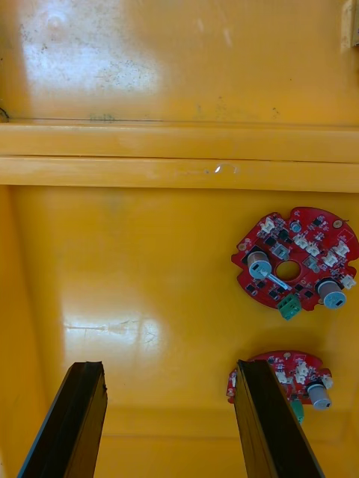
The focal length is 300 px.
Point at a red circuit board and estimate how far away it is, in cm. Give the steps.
Location: (325, 231)
Opposite edges: (247, 293), (345, 221)
Size in pixels = sqrt((345 - 247)^2 + (293 - 221)^2) = 122 px
True size: about 9.1 cm
Depth = focal length * true size / size in pixels = 300 * 9.1 / 122 = 22.4 cm
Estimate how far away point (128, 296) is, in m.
0.25
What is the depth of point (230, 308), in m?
0.25
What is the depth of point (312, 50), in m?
0.19
